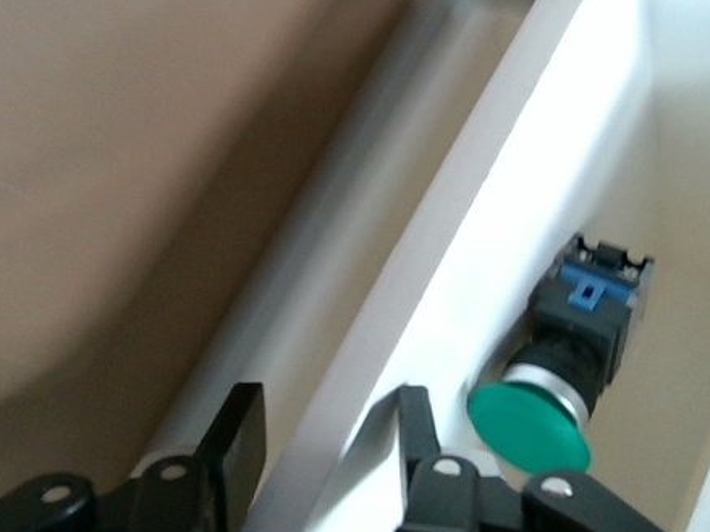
How far across, left or right, is the green-capped button from the jaws, in centimetres? Use signs: + is right.
5.6

Report the distance the green-capped button lies ahead of the fingertips along the gripper's heading. Answer in centimetres.
2.1

